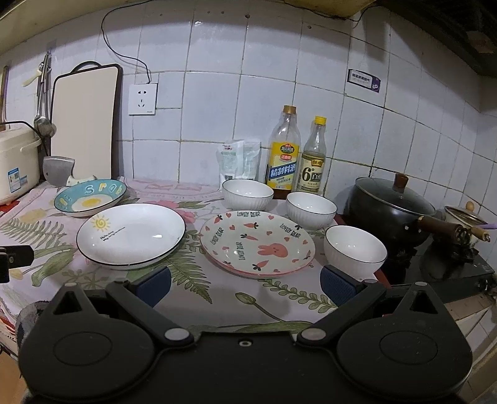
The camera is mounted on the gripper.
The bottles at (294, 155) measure 8.1 cm across.
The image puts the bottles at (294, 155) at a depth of 59.9 cm.
